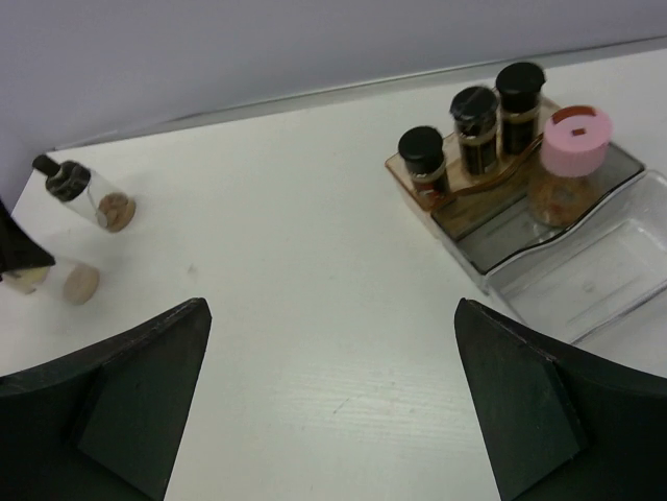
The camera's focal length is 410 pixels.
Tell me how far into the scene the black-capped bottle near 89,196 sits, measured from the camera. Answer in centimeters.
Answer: approx. 57.6 cm
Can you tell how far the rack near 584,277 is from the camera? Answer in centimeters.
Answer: approx. 36.6 cm
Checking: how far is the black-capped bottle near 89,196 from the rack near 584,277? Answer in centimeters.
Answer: approx. 61.5 cm
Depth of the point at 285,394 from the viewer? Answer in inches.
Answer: approx. 16.5 in
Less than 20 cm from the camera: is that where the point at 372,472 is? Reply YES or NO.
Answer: NO
